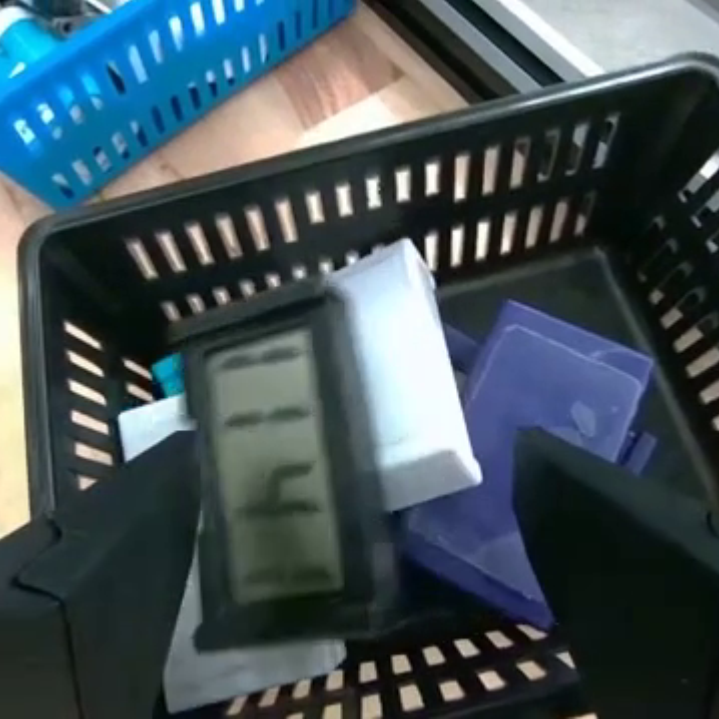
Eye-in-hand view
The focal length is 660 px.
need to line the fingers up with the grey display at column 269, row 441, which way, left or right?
left

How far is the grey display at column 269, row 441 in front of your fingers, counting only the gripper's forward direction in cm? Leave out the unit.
1.2

